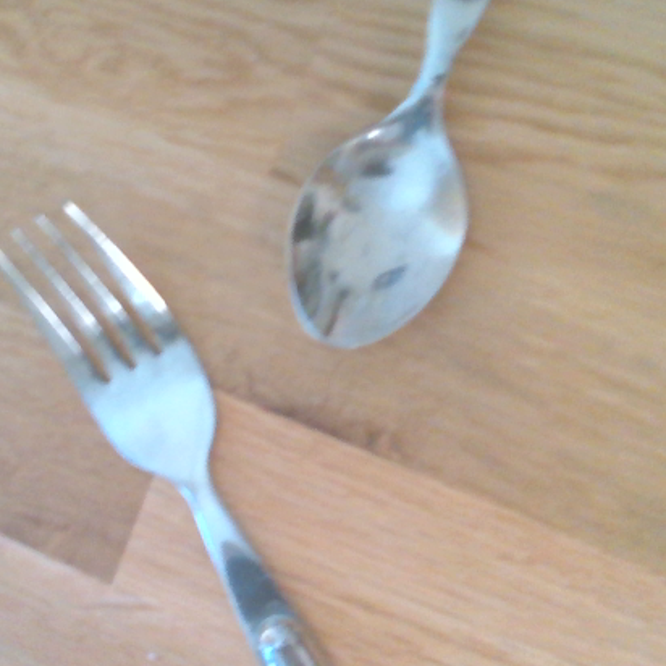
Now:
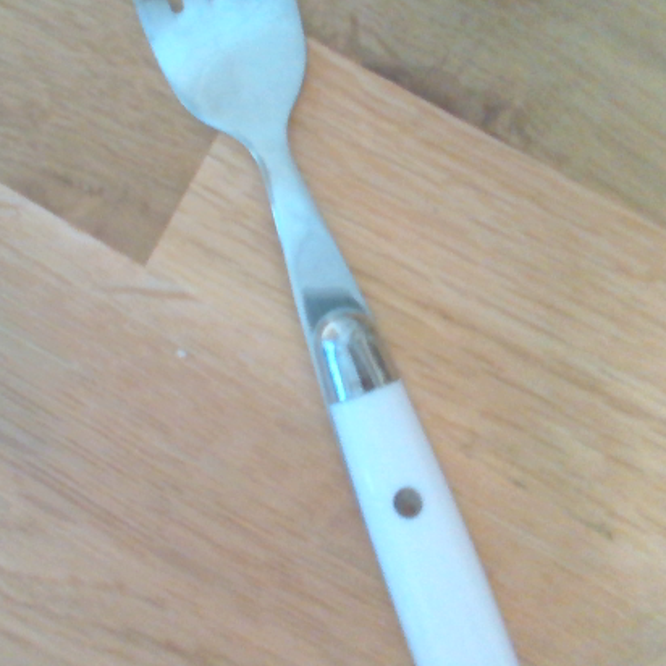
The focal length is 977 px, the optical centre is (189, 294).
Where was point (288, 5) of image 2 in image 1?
[196, 365]
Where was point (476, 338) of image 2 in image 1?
[387, 624]
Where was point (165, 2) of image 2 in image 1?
[96, 375]
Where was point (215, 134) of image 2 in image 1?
[152, 474]
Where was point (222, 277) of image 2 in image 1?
[174, 590]
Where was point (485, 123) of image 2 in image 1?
[369, 446]
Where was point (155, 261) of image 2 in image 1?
[119, 579]
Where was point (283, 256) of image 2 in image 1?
[221, 568]
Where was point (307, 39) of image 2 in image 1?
[215, 392]
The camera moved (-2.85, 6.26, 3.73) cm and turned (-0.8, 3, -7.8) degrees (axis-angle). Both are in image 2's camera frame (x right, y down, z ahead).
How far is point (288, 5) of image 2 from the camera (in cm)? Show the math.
In image 1: (196, 365)
Lens distortion: small
With the camera's turn undone = (196, 365) rotated by (0.8, -3, 7.8) degrees = (136, 348)
Disparity in y = 348 - 5 = 343 px
Pixels from centre = 348 - 294 = 54 px
Depth = (focal length * move down - pixels from centre * move ahead) / disparity = (977 * 6.26 - 54 * 3.73) / 343 = (6116.02 - 201.42) / 343 = 5914.6 / 343 = 17.2 cm
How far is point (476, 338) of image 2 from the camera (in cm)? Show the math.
In image 1: (387, 624)
Lens distortion: small
With the camera's turn undone = (387, 624) rotated by (0.8, -3, 7.8) degrees = (289, 626)
Disparity in y = 626 - 338 = 288 px
Pixels from centre = 626 - 294 = 332 px
Depth = (focal length * move down - pixels from centre * move ahead) / disparity = (977 * 6.26 - 332 * 3.73) / 288 = (6116.02 - 1238.36) / 288 = 4877.66 / 288 = 16.9 cm
